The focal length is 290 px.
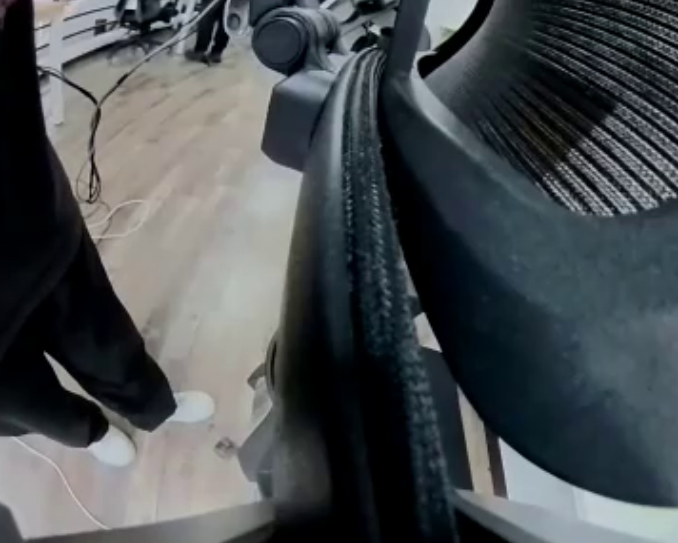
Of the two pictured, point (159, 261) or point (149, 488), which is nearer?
point (149, 488)

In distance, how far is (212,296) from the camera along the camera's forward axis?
1210mm

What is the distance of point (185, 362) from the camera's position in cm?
99.5

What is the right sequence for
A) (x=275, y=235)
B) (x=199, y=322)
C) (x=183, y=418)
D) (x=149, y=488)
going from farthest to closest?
(x=275, y=235)
(x=199, y=322)
(x=183, y=418)
(x=149, y=488)

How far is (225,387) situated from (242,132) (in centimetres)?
186.2

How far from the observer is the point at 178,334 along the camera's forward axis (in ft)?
3.460

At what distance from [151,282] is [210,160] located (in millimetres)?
955

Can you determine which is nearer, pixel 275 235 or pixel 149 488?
pixel 149 488

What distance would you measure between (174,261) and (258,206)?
57.3cm

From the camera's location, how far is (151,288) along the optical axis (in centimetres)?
113.6

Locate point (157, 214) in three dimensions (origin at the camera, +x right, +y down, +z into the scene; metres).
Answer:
(-0.888, -0.308, 1.391)

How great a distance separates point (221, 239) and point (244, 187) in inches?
17.75

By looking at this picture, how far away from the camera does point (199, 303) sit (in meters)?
1.166

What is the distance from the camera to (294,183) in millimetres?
1919

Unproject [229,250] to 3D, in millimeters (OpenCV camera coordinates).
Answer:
(-514, -109, 1394)

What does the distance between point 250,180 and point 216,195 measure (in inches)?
10.43

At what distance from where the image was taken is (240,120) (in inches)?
88.60

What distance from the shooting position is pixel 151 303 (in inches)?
43.13

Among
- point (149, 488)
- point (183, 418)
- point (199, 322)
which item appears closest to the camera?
point (149, 488)

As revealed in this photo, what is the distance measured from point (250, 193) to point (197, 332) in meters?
0.919

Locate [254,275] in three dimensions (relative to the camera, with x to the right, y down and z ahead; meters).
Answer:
(-0.387, 0.010, 1.353)

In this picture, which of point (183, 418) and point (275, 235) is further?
point (275, 235)

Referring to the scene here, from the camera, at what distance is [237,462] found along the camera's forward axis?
0.823m
